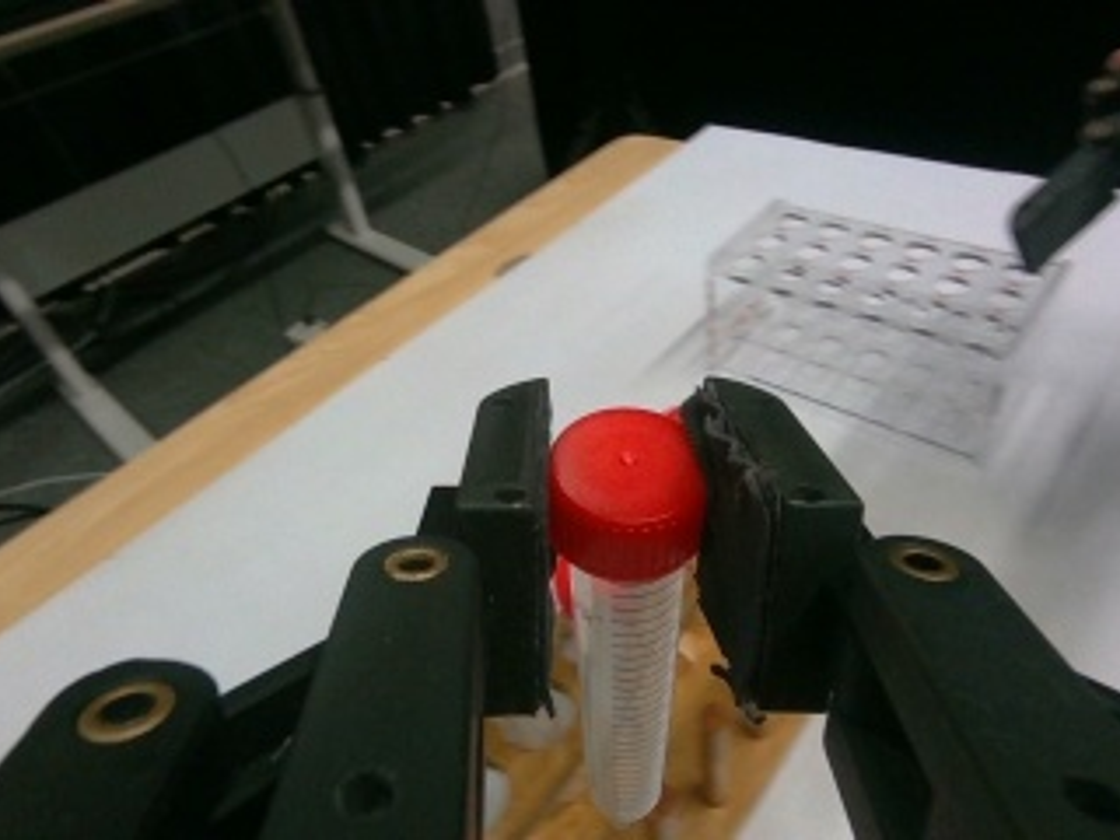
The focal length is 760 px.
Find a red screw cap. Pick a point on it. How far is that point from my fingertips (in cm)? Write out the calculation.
Where the fingertips would meet: pixel (617, 471), depth ≈ 11.4 cm
Red screw cap: pixel (628, 495), depth ≈ 9.3 cm
Ahead = object depth - fingertip depth = 9.3 - 11.4 = -2.1 cm
Right of the fingertips ≈ 0.0 cm
Down from the fingertips ≈ 0.2 cm
Total distance = √(ahead² + right² + down²) = √((-2.1)² + 0.0² + 0.2²) = 2.1 cm
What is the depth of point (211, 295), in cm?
190.2
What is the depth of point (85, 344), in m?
1.751
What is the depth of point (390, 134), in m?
2.386
